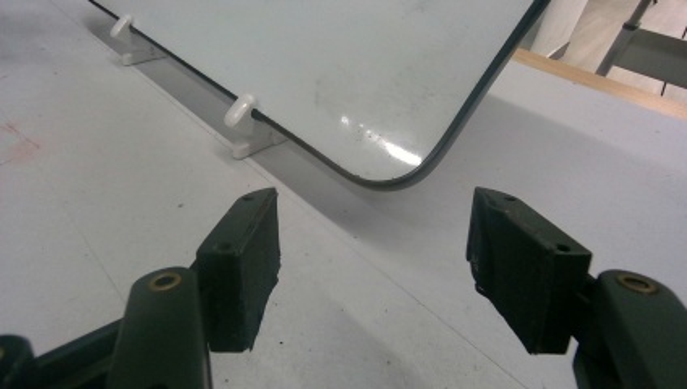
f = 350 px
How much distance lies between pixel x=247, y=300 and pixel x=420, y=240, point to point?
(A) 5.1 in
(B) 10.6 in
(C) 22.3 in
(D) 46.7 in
(A)
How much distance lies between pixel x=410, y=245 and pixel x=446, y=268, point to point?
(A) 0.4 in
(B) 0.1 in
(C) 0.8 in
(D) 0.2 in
(C)
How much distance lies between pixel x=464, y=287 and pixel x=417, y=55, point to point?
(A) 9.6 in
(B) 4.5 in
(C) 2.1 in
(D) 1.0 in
(B)
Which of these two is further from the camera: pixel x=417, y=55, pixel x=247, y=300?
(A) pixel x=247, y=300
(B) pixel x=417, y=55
(B)
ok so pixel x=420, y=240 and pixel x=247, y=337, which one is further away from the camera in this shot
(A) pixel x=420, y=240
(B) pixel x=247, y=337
(A)
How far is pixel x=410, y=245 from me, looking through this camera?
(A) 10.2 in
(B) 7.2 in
(B)
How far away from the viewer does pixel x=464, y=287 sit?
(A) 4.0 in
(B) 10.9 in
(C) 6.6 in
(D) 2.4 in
(C)
